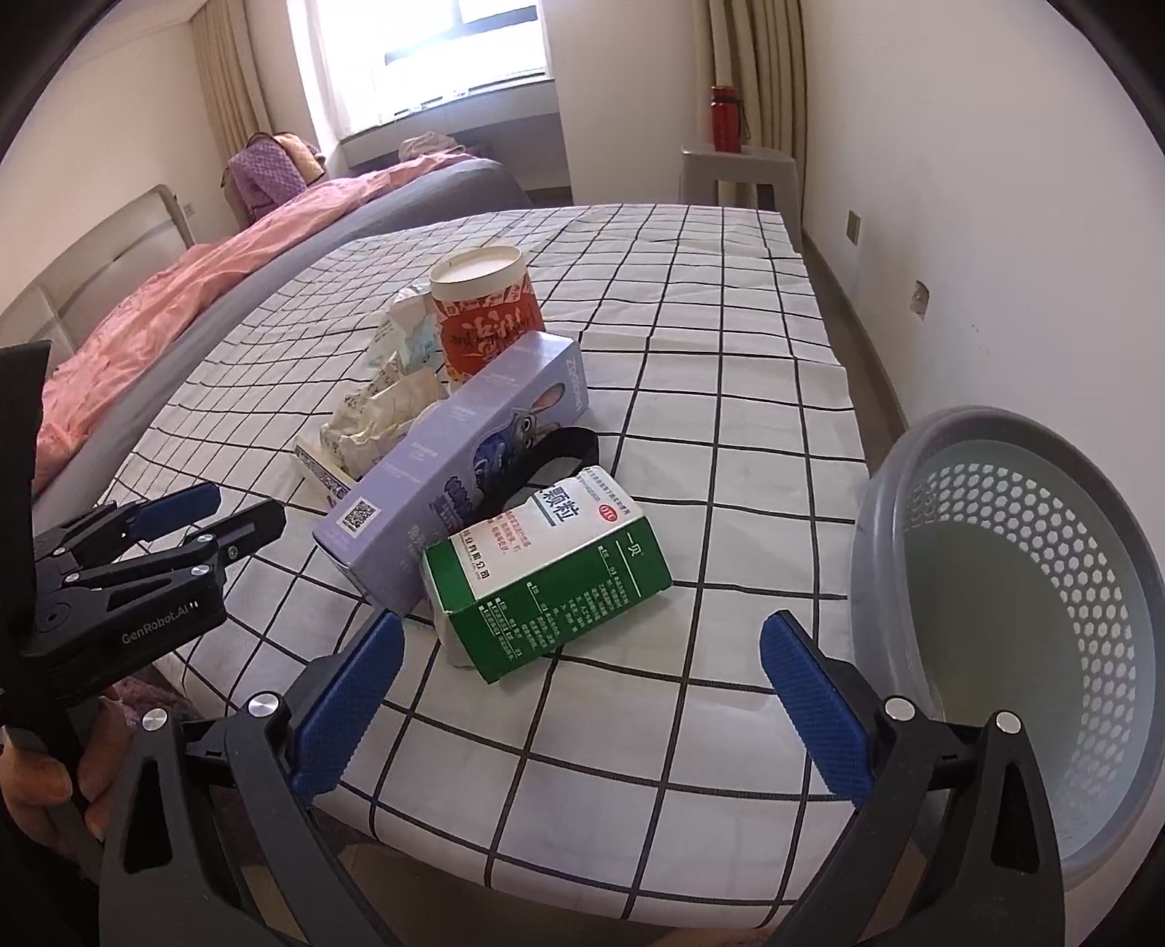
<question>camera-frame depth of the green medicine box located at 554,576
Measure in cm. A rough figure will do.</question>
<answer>15 centimeters</answer>
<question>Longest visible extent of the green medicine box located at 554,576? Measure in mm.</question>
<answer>82 millimeters</answer>
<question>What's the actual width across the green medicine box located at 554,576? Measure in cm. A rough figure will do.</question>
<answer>5 centimeters</answer>
